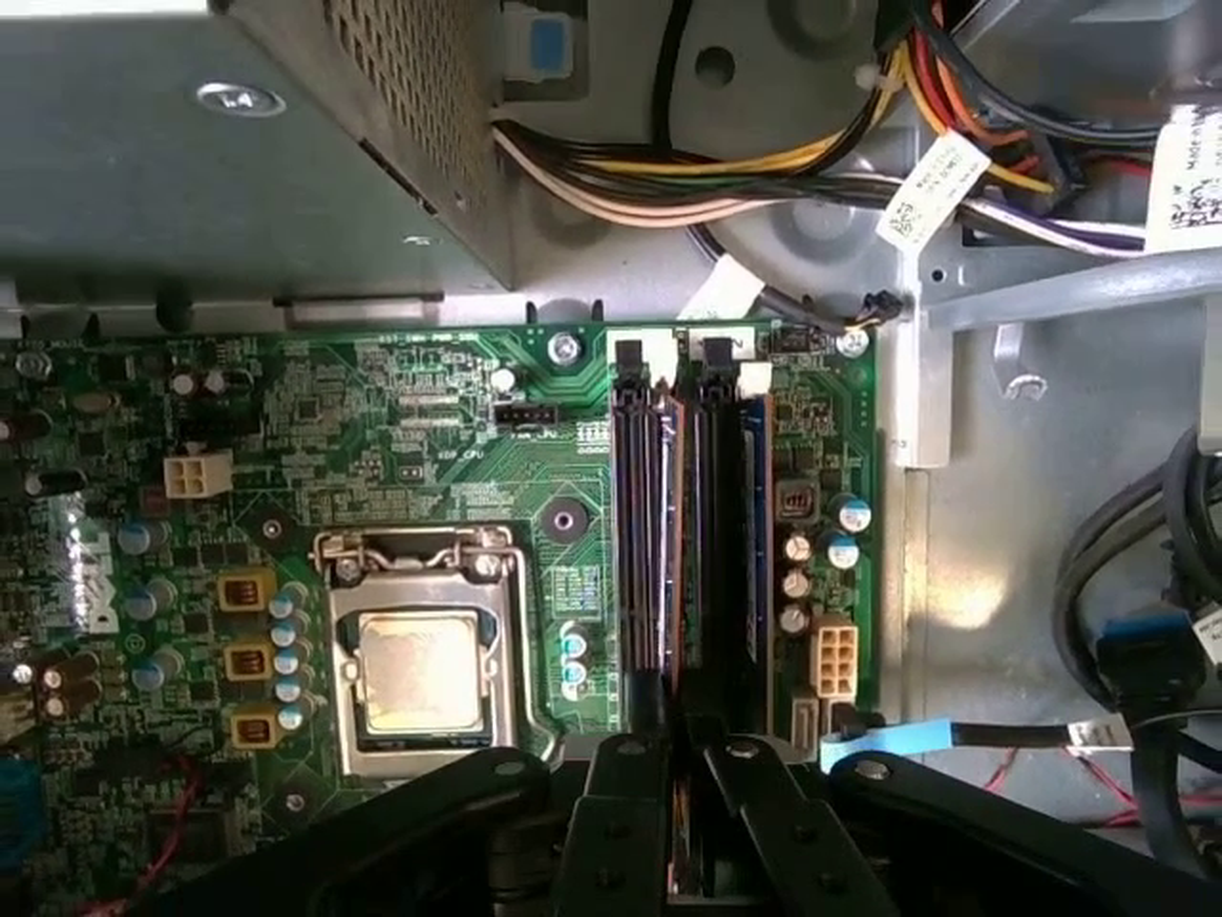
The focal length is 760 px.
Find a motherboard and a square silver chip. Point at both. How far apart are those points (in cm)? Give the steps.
Motherboard: at (312, 568), depth ≈ 19.3 cm
Square silver chip: at (422, 673), depth ≈ 19.3 cm
Gap in the image plane ≈ 3.9 cm
Depth gap = 19.3 - 19.3 = 0.0 cm
Straight-line distance = sqrt(gap in the image plane^2 + depth gap^2) = sqrt(3.9^2 + 0.0^2) = 3.9 cm
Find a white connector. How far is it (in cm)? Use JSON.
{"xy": [193, 476], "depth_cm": 18.0}
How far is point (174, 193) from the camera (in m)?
0.087
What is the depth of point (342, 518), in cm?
19.2
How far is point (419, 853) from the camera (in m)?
0.089
